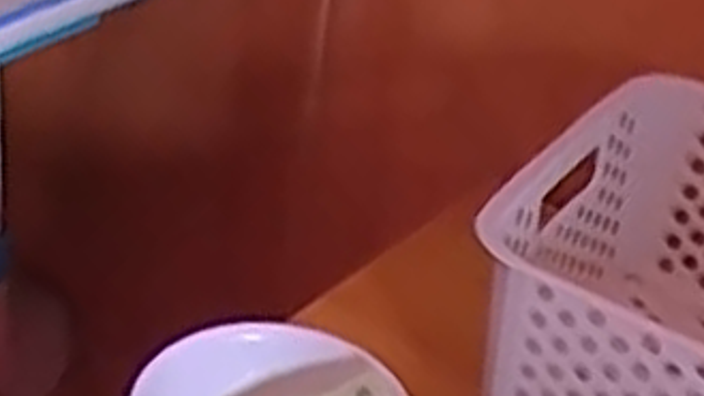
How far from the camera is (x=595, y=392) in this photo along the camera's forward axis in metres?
0.56

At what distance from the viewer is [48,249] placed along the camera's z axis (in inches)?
46.63

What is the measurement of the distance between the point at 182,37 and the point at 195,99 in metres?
0.06

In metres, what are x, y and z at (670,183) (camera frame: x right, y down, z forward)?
(0.164, -0.008, 0.714)

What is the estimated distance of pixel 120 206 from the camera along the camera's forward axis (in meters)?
1.16

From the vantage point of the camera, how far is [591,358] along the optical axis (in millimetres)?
555

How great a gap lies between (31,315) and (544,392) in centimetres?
74.0

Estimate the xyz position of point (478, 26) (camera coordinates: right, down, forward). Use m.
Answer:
(0.076, -0.104, 0.825)

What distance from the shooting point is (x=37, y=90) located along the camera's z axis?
1.06 metres

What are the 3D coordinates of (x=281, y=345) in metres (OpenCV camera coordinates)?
(-0.031, 0.064, 0.593)

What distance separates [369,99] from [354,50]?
0.127ft

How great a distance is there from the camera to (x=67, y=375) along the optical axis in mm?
1210

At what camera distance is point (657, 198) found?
718 millimetres

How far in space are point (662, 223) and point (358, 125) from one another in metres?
0.27

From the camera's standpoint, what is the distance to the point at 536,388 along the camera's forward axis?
57.8 cm

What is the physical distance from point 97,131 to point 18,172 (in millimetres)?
77

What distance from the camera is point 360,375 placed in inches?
22.99
